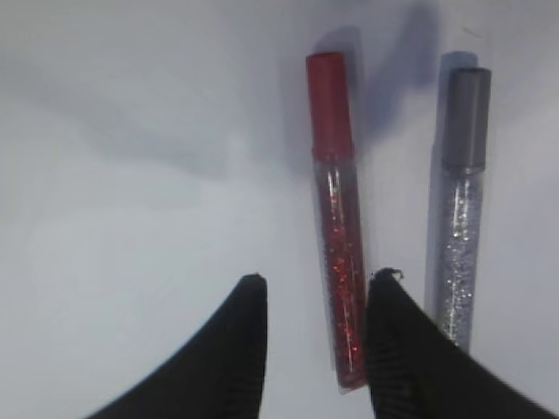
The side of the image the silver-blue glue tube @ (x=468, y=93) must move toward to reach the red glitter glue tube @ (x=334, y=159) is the left.
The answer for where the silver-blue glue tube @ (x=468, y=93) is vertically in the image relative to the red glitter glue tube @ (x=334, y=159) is up.
